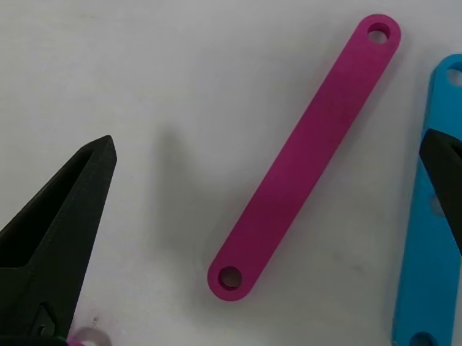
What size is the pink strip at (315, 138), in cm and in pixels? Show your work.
Physical size ≈ 12.8 cm
Endpoints: (218, 297), (390, 18)
Size in the image = sqrt((390 - 218)^2 + (297 - 18)^2) = 328 px
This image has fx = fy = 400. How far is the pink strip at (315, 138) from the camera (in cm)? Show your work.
Distance from the camera = focal length * physical size / size in the image = 400 * 12.8 / 328 = 15.6 cm
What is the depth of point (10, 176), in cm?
17.3
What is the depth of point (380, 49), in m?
0.158
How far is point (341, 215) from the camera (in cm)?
15.5
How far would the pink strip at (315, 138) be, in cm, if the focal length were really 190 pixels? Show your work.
Distance from the camera = focal length * physical size / size in the image = 190 * 12.8 / 328 = 7.4 cm
